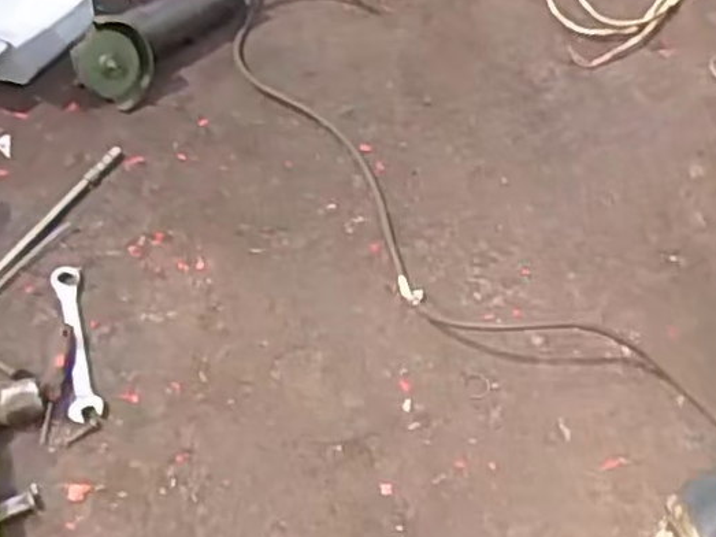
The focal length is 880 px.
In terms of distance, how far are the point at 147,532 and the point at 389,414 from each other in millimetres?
249

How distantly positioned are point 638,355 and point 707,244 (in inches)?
7.89

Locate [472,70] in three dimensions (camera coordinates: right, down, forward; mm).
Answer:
(152, -263, 1173)

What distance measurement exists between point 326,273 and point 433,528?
0.958 ft

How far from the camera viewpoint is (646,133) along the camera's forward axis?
1116 mm

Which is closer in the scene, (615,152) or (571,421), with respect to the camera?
(571,421)

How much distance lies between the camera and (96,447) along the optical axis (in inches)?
31.40

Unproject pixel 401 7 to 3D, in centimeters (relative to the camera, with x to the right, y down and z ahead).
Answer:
(6.2, -37.0, 124.9)

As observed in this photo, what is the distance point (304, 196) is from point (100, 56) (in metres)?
0.298

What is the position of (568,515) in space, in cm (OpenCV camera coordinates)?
(18.9, 22.2, 79.8)

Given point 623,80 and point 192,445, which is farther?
point 623,80

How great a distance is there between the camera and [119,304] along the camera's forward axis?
0.895 metres

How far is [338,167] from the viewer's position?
1054 millimetres

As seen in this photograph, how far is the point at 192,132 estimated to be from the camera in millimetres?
1068

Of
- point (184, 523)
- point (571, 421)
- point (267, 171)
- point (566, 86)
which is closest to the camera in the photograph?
point (184, 523)

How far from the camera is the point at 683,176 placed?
1067 mm

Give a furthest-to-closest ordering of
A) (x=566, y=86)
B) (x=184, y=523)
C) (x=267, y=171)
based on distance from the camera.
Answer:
(x=566, y=86) > (x=267, y=171) > (x=184, y=523)

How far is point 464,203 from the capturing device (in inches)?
40.31

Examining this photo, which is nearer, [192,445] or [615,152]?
[192,445]

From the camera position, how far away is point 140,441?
804 millimetres

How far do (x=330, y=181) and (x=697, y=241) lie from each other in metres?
0.426

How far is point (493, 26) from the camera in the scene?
123.1 cm

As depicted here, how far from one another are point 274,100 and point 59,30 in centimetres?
28.0
